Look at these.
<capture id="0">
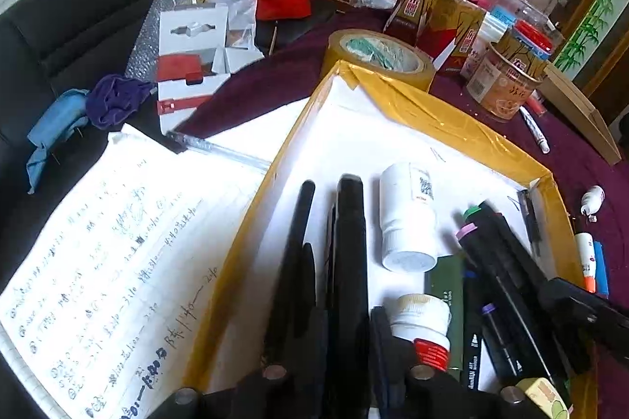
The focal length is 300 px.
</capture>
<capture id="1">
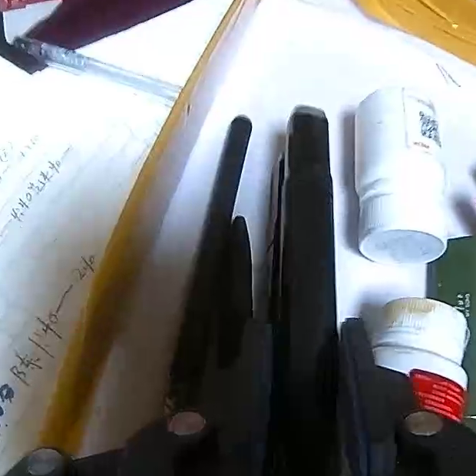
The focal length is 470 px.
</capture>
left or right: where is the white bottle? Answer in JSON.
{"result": "right"}

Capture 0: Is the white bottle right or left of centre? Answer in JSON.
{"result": "right"}

